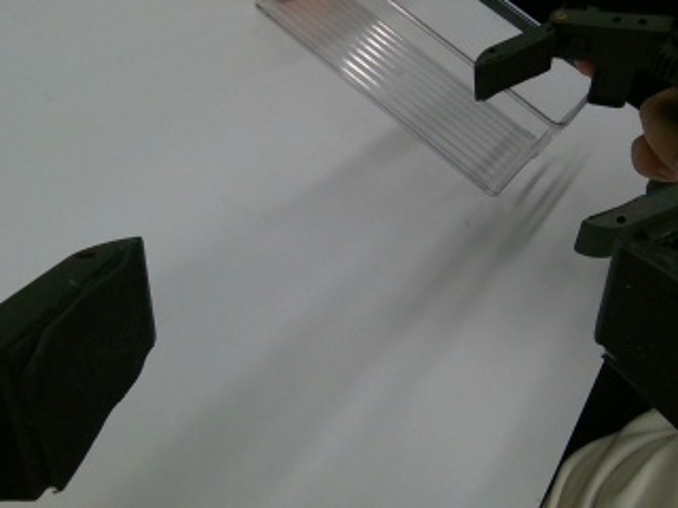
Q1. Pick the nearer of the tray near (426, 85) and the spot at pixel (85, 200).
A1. the spot at pixel (85, 200)

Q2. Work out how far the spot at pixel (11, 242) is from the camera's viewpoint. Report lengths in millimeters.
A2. 226 millimeters

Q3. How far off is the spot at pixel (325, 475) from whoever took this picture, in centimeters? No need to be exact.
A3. 21 centimeters

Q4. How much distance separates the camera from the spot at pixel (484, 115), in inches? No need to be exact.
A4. 15 inches

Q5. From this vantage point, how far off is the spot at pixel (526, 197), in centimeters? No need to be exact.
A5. 35 centimeters

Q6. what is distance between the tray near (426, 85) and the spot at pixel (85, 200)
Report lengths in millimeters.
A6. 274 millimeters

